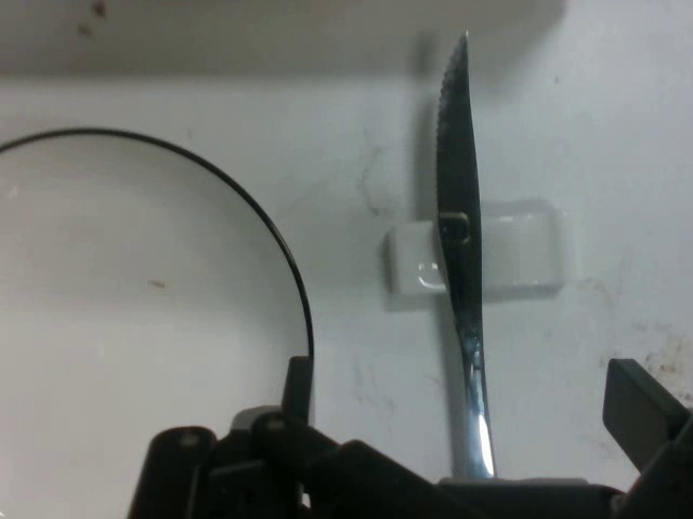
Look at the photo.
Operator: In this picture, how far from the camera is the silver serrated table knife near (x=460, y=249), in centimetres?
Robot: 24.8 cm
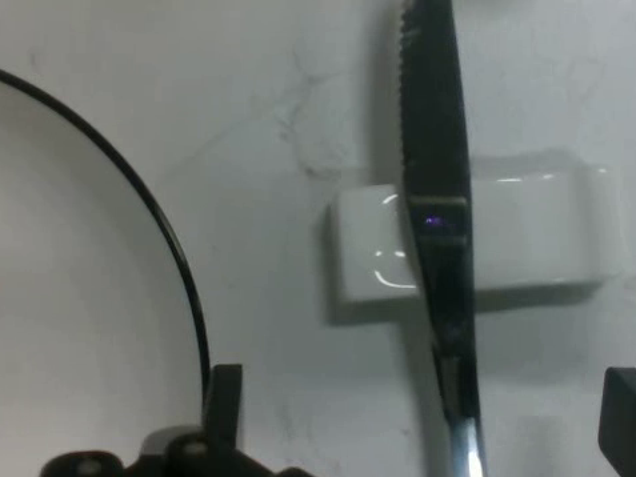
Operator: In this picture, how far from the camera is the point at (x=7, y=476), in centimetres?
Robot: 21.2 cm
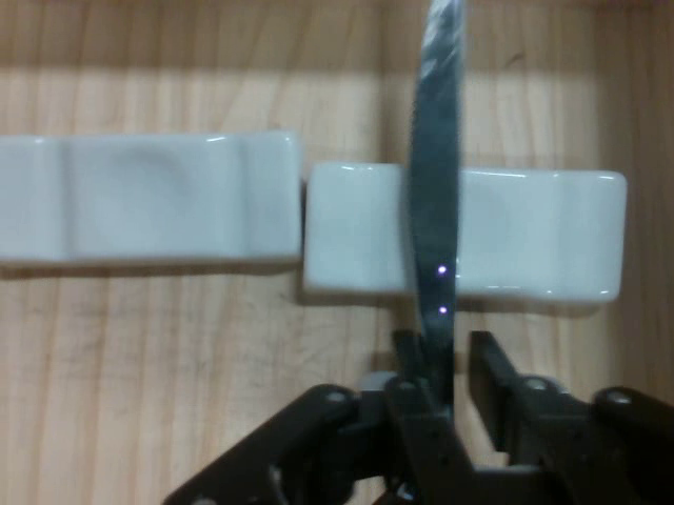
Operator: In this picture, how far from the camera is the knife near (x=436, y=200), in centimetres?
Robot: 20.6 cm
